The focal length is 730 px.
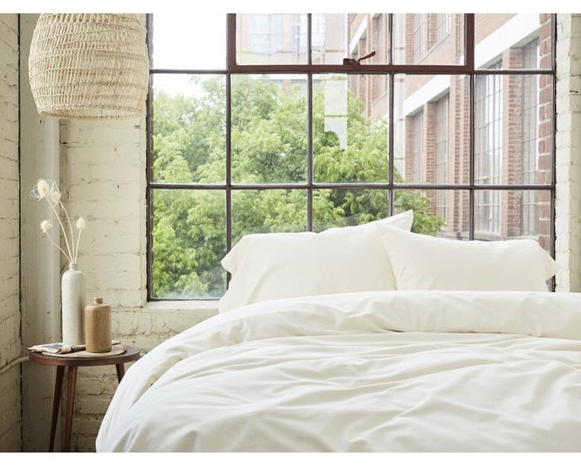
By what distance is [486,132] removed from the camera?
381 cm

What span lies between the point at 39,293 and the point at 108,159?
2.36 feet

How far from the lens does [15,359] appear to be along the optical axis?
323 cm

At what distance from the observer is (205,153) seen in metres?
3.75

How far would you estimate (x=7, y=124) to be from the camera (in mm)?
3143

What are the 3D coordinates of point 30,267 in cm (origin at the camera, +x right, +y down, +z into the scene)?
(-118, 16, 333)

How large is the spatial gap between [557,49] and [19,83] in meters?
2.64

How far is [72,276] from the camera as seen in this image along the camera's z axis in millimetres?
3021

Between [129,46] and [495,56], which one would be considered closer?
[129,46]

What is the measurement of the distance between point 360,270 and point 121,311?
4.10 feet

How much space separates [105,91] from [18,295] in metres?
1.19

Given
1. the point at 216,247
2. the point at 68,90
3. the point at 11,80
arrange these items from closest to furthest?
the point at 68,90, the point at 11,80, the point at 216,247

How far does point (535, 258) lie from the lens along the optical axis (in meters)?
3.15

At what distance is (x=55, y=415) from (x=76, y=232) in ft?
3.00

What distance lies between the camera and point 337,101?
3.77 meters

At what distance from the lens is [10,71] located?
318 centimetres

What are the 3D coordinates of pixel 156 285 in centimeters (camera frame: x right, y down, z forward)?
(-69, 27, 375)

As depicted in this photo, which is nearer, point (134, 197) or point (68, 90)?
point (68, 90)

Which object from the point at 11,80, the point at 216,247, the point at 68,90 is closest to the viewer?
the point at 68,90

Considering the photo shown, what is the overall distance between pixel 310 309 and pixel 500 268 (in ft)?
3.44

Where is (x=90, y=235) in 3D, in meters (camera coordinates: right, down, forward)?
(-0.98, 0.02, 3.57)

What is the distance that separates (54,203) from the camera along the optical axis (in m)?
3.30

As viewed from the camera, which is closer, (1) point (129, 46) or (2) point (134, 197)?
(1) point (129, 46)
